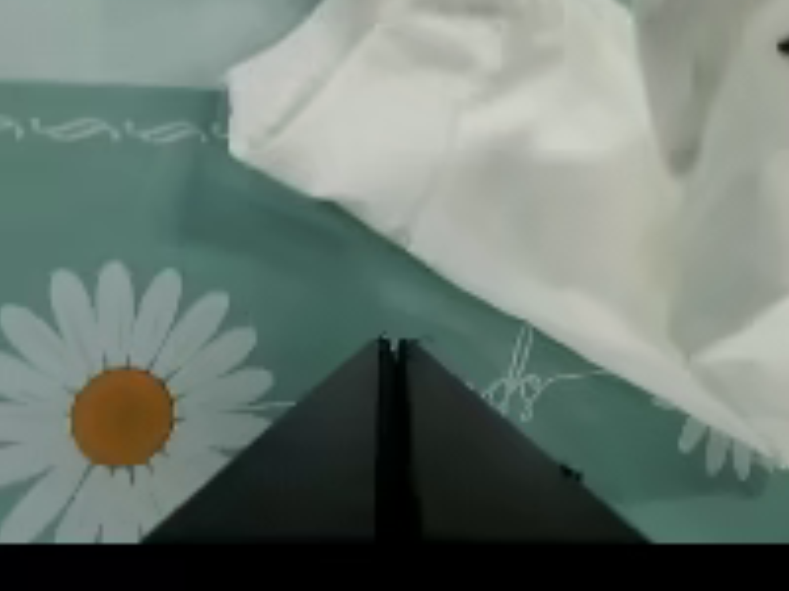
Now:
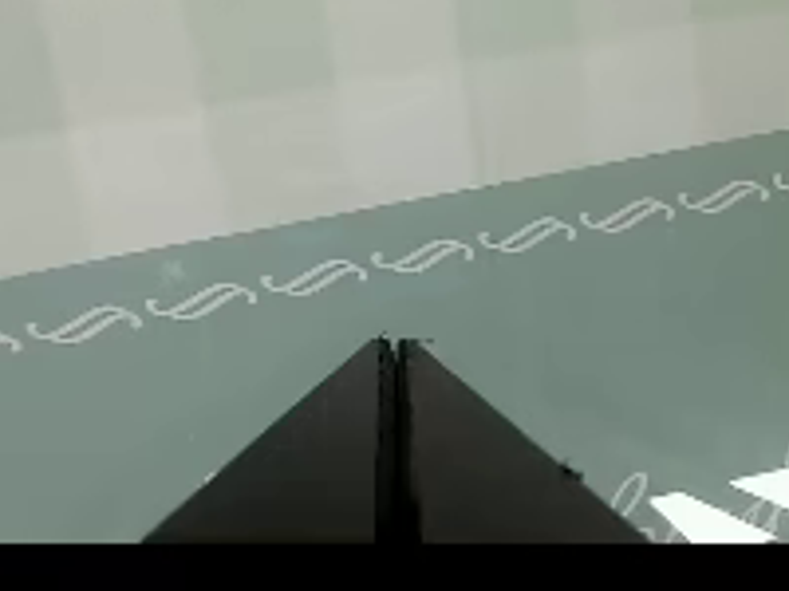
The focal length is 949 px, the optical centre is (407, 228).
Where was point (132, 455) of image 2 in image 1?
out of view
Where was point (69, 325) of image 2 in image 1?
out of view
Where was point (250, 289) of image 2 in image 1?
[110, 125]
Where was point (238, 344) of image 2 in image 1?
[94, 166]
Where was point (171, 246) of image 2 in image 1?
[53, 77]
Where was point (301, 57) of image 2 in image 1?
out of view
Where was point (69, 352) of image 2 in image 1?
out of view
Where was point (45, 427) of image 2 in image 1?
out of view
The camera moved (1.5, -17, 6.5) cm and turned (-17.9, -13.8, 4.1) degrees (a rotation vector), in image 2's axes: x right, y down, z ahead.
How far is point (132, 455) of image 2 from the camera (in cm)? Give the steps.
Match in image 1: out of view, so can't triangulate
Depth ≈ 29.5 cm
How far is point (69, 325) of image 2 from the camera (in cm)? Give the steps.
Match in image 1: out of view, so can't triangulate
Depth ≈ 28.4 cm
